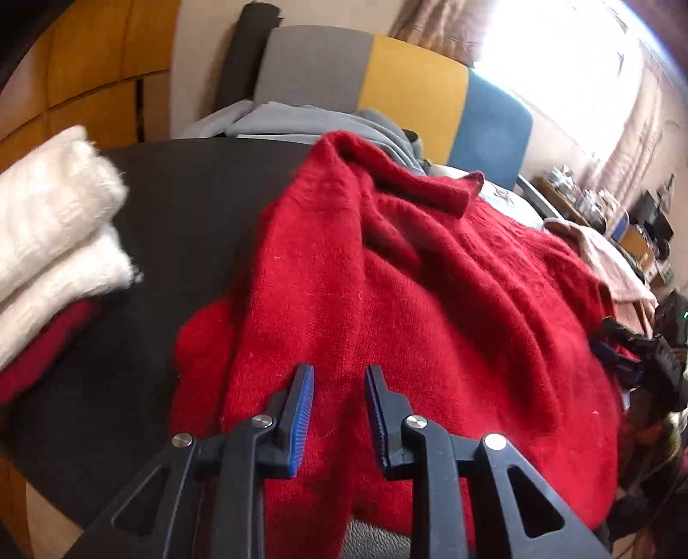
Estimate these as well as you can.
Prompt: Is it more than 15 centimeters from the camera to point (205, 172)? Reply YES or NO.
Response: YES

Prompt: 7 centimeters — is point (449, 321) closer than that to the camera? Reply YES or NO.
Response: NO

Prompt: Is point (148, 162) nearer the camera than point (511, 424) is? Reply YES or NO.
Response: NO

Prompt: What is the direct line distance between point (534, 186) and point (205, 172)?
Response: The actual distance between point (534, 186) and point (205, 172) is close to 159.8 centimeters.

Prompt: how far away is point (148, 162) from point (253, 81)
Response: distance from point (253, 81) to point (148, 162) is roughly 69.6 centimeters

